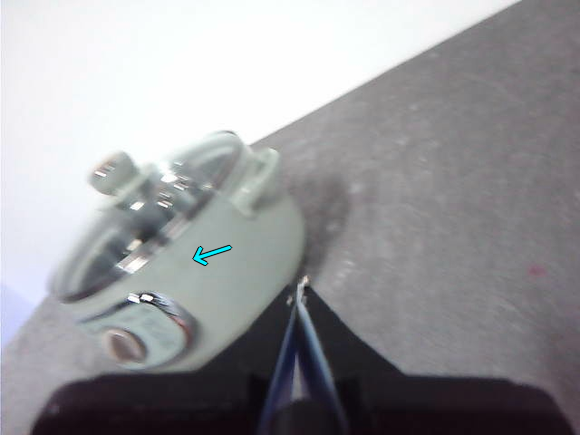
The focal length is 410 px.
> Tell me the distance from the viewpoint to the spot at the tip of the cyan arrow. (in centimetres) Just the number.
33.2
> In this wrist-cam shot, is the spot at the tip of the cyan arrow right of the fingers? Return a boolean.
false
